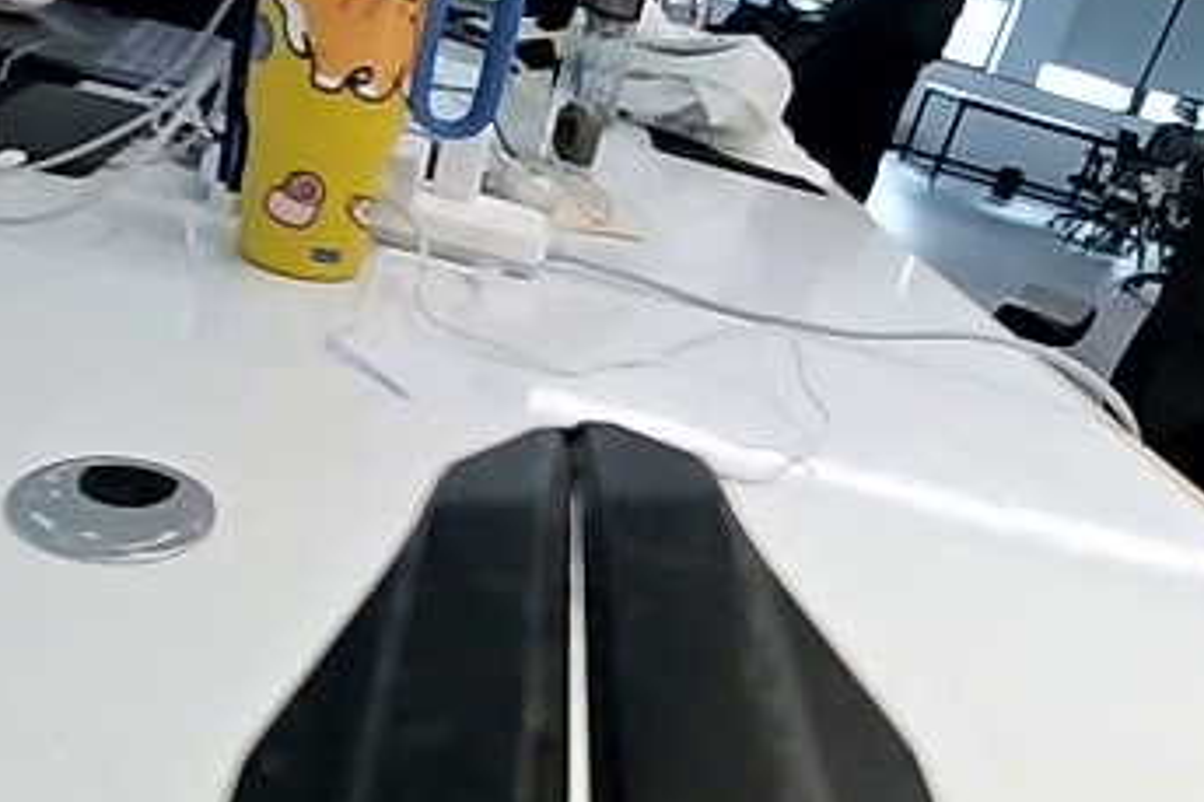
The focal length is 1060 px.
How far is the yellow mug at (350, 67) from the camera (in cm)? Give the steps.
Physical size: about 12.8 cm
Edges: (257, 54), (503, 90)
Apparent size = sqrt((503 - 257)^2 + (90 - 54)^2) = 249 px
Distance = focal length * physical size / apparent size = 1060 * 12.8 / 249 = 54.5 cm
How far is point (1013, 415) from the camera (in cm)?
66.8
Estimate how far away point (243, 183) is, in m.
0.561
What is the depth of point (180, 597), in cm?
29.3
